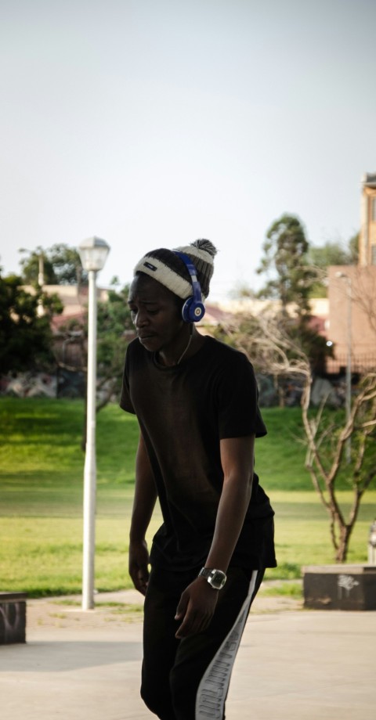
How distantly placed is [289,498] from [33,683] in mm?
34905

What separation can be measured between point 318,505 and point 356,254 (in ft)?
73.0

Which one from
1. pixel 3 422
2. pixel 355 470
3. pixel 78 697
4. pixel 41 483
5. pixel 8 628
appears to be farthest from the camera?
pixel 3 422

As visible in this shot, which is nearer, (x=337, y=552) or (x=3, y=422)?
(x=337, y=552)

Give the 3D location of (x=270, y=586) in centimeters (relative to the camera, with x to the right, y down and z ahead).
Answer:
(103, 282, 1569)

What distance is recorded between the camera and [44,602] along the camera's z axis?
14156 mm

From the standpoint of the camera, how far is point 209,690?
3717 mm

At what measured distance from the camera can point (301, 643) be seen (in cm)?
957

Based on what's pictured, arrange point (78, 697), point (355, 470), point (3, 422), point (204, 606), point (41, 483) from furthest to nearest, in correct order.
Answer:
point (3, 422) > point (41, 483) > point (355, 470) > point (78, 697) > point (204, 606)

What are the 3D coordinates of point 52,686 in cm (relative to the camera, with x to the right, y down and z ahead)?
(-80, 193, 744)

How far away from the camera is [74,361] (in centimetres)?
5981

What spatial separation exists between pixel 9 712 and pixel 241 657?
2639mm

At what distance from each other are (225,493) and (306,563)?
17.5 m

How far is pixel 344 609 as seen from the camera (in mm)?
11930

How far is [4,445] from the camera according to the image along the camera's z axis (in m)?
53.9

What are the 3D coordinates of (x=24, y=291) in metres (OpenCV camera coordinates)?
(-6.44, -2.70, 49.62)

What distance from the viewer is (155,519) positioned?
32531 millimetres

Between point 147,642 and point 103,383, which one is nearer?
point 147,642

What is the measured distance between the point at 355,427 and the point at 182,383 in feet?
39.2

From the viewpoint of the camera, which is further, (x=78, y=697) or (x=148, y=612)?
(x=78, y=697)

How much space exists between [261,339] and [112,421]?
40972mm

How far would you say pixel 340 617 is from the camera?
1134 centimetres

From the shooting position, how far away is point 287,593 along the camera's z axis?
570 inches
